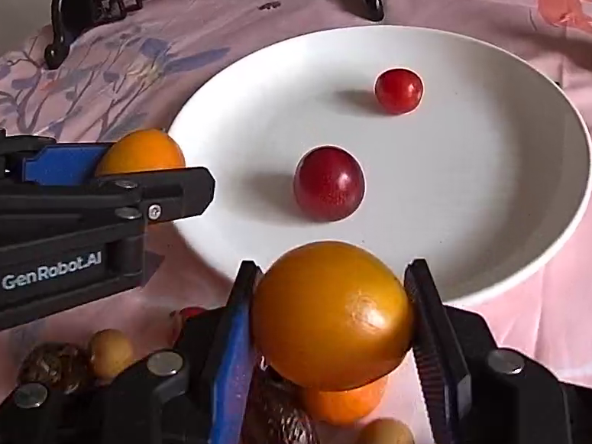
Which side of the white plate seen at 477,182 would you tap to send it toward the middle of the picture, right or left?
Right
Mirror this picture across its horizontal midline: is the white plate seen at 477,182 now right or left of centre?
Right
